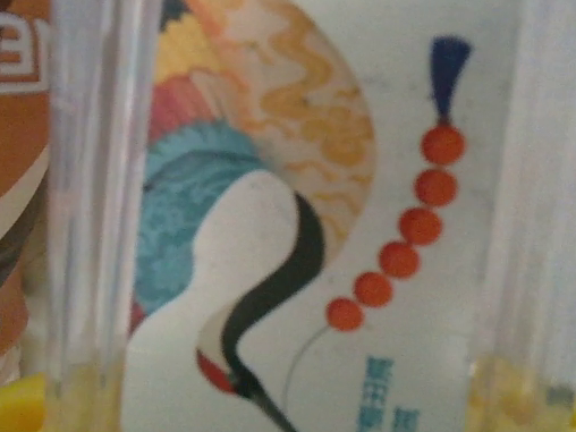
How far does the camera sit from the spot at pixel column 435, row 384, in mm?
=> 54 millimetres
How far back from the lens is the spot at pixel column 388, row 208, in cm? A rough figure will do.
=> 5 centimetres
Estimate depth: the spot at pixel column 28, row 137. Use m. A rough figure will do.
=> 0.08 metres
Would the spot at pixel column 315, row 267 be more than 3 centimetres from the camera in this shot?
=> Yep
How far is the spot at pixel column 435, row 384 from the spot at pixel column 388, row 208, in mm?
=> 22 millimetres
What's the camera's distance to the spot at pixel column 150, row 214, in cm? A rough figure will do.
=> 5 centimetres
